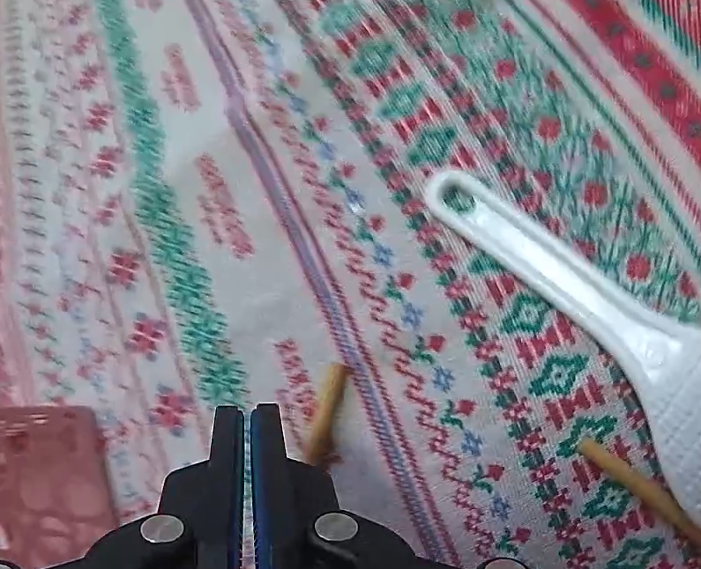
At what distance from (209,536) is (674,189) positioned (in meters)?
0.132

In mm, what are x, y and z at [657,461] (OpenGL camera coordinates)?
(78, -42, -114)

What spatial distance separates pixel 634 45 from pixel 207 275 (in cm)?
15.0

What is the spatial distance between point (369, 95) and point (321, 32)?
0.031 m

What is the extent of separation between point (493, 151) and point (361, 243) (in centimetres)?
4.5

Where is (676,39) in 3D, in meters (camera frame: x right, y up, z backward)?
(0.096, 0.067, -0.123)

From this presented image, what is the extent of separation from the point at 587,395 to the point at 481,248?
46mm

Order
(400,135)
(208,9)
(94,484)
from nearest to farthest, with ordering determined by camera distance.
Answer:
(400,135) → (94,484) → (208,9)

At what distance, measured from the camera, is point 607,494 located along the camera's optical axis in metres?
0.118

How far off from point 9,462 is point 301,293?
4.41 inches

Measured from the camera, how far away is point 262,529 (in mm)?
82

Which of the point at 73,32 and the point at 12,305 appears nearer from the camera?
the point at 12,305

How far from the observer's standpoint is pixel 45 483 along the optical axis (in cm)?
15.7

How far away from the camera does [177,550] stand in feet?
0.250

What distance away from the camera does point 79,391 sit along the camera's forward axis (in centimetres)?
19.0

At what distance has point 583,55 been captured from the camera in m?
0.134

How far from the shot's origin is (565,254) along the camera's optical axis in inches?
5.06

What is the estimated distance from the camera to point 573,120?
0.134 metres

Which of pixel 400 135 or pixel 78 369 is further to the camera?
pixel 78 369

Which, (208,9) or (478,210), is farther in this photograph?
(208,9)

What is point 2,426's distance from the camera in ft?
0.490

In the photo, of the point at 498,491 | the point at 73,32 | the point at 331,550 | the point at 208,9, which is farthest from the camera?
the point at 73,32

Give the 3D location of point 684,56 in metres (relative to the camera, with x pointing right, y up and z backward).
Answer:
(0.097, 0.061, -0.122)
